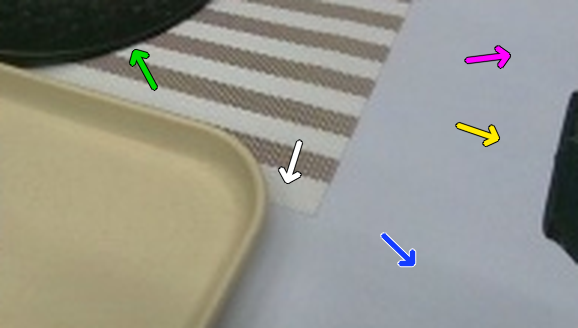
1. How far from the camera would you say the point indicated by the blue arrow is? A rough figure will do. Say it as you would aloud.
Twenty centimetres
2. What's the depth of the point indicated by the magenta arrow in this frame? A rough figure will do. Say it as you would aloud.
Twenty-seven centimetres
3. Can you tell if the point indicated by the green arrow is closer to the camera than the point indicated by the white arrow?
No
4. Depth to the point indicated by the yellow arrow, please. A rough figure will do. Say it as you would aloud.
Twenty-three centimetres
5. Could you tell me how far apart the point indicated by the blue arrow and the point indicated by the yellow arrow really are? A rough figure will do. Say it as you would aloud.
Six centimetres
